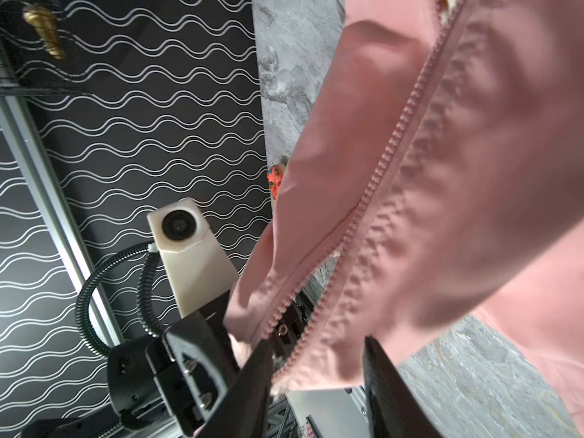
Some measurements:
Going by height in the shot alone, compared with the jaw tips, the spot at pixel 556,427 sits lower.
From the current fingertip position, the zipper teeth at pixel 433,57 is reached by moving 1.8 inches to the right, 3.7 inches up and 1.7 inches forward.
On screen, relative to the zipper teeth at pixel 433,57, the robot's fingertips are lower.
